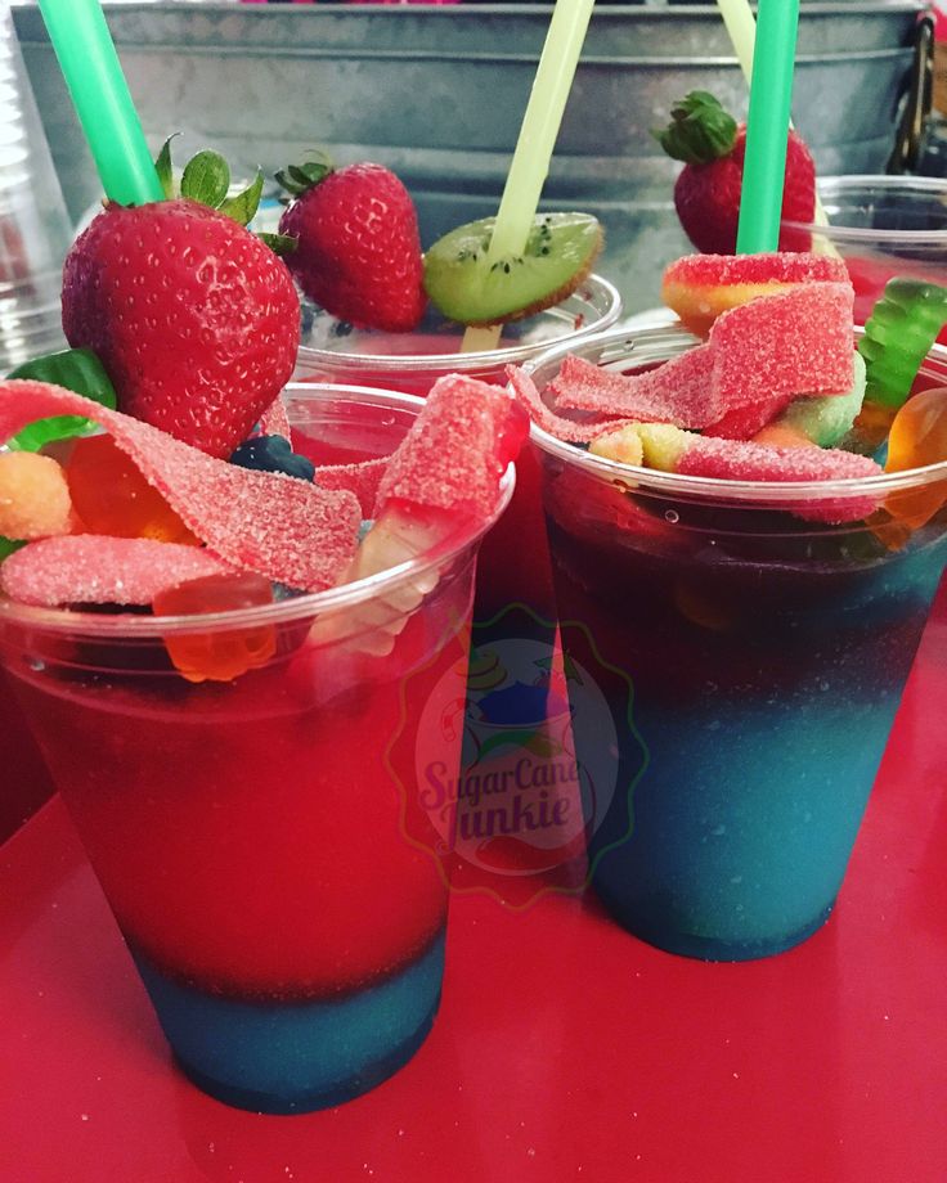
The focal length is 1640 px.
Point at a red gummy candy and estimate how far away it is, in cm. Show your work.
Pixel: (456, 449)
Edge pixels: (377, 514), (507, 392)
Apparent span = sqrt((507 - 377)^2 + (514 - 392)^2) = 178 px
Physical span ≈ 3.2 cm
Depth = focal length * physical span / apparent span = 1640 * 3.2 / 178 = 29.5 cm
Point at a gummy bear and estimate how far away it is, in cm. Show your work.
Pixel: (119, 495)
Edge pixels: (68, 451), (198, 544)
Apparent span = sqrt((198 - 68)^2 + (544 - 451)^2) = 160 px
Physical span ≈ 2.9 cm
Depth = focal length * physical span / apparent span = 1640 * 2.9 / 160 = 29.7 cm
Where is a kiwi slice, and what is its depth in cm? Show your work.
Pixel: (510, 273)
Edge pixels: (427, 291), (601, 244)
Apparent span = sqrt((601 - 427)^2 + (291 - 244)^2) = 180 px
Physical span ≈ 4.9 cm
Depth = focal length * physical span / apparent span = 1640 * 4.9 / 180 = 44.6 cm
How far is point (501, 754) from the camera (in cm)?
43.9
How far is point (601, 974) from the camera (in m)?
0.367
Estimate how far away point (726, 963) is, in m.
0.370
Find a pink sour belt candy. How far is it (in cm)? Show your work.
Pixel: (734, 365)
Edge pixels: (559, 404), (849, 332)
Apparent span = sqrt((849 - 559)^2 + (404 - 332)^2) = 299 px
Physical span ≈ 6.1 cm
Depth = focal length * physical span / apparent span = 1640 * 6.1 / 299 = 33.5 cm
